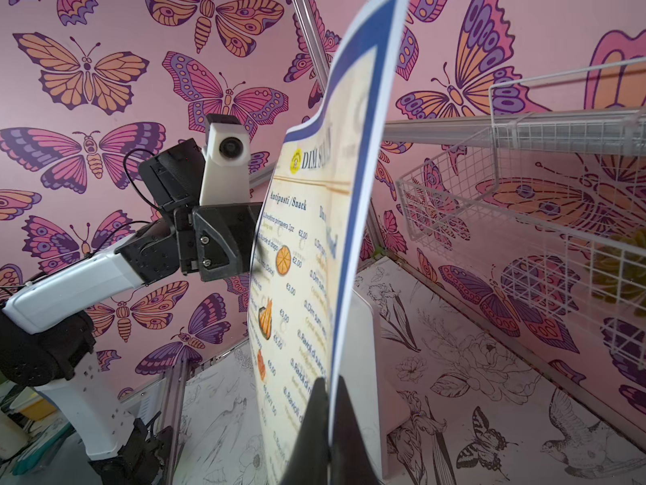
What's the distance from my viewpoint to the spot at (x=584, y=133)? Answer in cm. I'd say 25.4 cm.
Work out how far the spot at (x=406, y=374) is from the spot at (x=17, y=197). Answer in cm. Around 93.8 cm, point to point.
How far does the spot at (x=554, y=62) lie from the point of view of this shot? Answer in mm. Around 283 mm.
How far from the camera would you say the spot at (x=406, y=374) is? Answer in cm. About 56.3 cm.
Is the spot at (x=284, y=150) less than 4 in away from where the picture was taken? no
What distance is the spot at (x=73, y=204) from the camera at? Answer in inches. 26.3 in from the camera.
